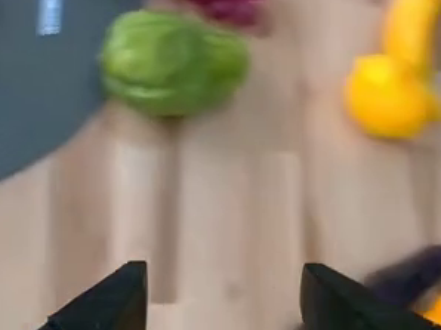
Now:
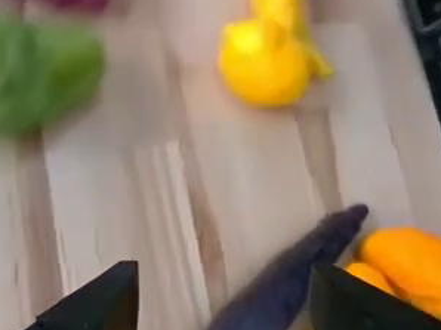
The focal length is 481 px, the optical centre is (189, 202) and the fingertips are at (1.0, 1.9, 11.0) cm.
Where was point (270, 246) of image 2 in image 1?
[368, 263]
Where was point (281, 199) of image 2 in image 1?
[383, 223]
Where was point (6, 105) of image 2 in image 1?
[167, 92]
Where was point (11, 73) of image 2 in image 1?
[179, 65]
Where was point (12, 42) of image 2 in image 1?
[185, 39]
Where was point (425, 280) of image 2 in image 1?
out of view
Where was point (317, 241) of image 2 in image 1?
[414, 267]
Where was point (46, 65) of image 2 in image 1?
[206, 65]
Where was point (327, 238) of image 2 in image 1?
[424, 267]
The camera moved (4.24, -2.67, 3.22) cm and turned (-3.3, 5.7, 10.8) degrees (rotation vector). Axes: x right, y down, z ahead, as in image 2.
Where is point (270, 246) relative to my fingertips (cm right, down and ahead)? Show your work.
Match in image 1: (368, 263)
Lens distortion: small
Without the rotation = (368, 263) rotated by (3.3, -5.7, -10.8) degrees = (320, 205)
Parallax in x = 320 − 270 = 50 px
Pixels from centre = 320 − 189 = 131 px
Depth = (focal length × move right − pixels from centre × move ahead) ÷ parallax = (481 × 4.24 − 131 × 3.22) ÷ 50 = (2039.44 − 421.82) ÷ 50 = 1617.62 ÷ 50 = 32.4 cm
Right of the camera = (x − centre x) × depth ÷ focal length = (270 − 189) × 32.4 ÷ 481 = 5.5 cm
Down from the camera = (y − centre y) × depth ÷ focal length = (246 − 202) × 32.4 ÷ 481 = 3.0 cm
From the fingertips = (right, down, depth) − fingertips = (5.5, 3.0, 32.4) − (1.0, 1.9, 11.0) = (4.5, 1.1, 21.4) cm
Between the fingers? no
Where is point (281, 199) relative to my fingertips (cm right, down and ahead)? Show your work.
Match in image 1: (383, 223)
Lens distortion: small
Without the rotation = (383, 223) rotated by (3.3, -5.7, -10.8) degrees = (328, 164)
Parallax in x = 328 − 281 = 47 px
Pixels from centre = 328 − 189 = 139 px
Depth = (focal length × move right − pixels from centre × move ahead) ÷ parallax = (481 × 4.24 − 139 × 3.22) ÷ 47 = (2039.44 − 447.58) ÷ 47 = 1591.86 ÷ 47 = 33.9 cm
Right of the camera = (x − centre x) × depth ÷ focal length = (281 − 189) × 33.9 ÷ 481 = 6.5 cm
Down from the camera = (y − centre y) × depth ÷ focal length = (199 − 202) × 33.9 ÷ 481 = -0.2 cm
From the fingertips = (right, down, depth) − fingertips = (6.5, -0.2, 33.9) − (1.0, 1.9, 11.0) = (5.5, -2.1, 22.9) cm
Between the fingers? no
